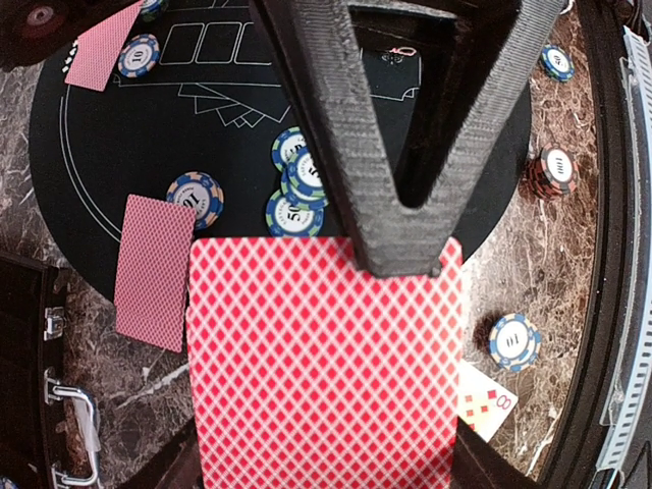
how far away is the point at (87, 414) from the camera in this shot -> Approx. 224 mm.
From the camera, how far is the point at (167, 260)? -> Approx. 230 mm.
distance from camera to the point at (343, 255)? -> Approx. 76 mm.
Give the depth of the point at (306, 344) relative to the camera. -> Approx. 75 mm.
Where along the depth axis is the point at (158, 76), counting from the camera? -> Approx. 256 mm.
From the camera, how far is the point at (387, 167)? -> Approx. 64 mm.
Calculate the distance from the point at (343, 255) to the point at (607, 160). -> Approx. 340 mm.
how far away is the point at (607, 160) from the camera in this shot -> Approx. 252 mm.
